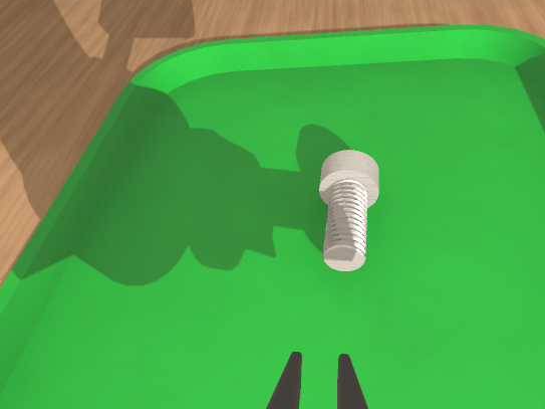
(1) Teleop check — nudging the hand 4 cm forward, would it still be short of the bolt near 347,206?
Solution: yes
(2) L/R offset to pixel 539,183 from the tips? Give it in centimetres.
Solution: right by 9.4 cm
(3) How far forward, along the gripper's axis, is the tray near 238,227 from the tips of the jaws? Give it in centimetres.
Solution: around 9.2 cm
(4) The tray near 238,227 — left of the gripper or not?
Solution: yes
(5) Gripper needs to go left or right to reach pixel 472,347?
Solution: right
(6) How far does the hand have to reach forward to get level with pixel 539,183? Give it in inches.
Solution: around 3.9 in
